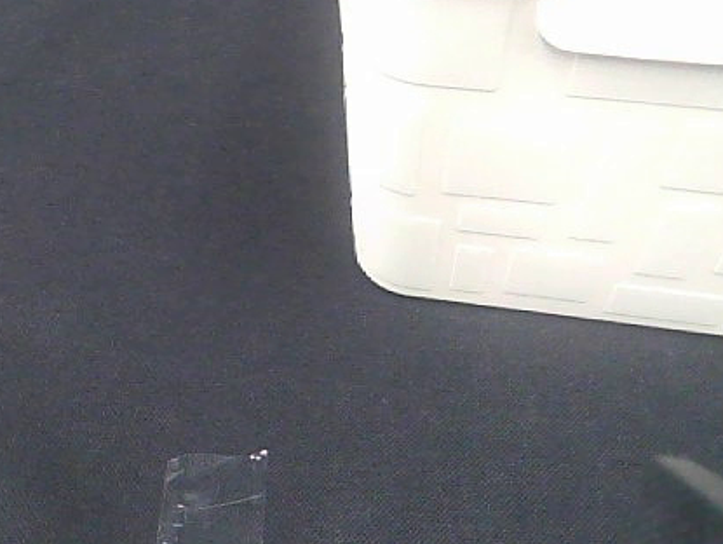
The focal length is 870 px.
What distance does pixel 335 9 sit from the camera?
23.68 inches

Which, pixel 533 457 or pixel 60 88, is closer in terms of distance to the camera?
pixel 533 457

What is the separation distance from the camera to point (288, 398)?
0.403 metres

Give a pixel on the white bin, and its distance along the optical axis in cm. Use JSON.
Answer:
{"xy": [575, 166], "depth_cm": 34.1}

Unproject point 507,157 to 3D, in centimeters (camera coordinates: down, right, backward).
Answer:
(-4.4, 5.6, -34.2)

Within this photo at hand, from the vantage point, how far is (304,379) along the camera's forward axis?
16.14 inches

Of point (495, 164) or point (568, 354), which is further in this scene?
point (568, 354)

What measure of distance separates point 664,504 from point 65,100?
493 millimetres

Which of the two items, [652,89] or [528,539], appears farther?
[528,539]

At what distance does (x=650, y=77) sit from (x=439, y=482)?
0.185 m

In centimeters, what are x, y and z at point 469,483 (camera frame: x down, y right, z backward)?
(9.2, 4.6, -38.0)

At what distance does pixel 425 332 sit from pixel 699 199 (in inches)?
5.52

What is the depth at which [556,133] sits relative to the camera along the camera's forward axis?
32.7 cm

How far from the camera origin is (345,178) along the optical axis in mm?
498

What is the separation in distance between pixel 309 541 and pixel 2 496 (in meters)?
0.134

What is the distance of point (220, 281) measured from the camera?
44.6 cm

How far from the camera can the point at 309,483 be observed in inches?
14.79

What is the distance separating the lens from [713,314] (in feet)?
1.359
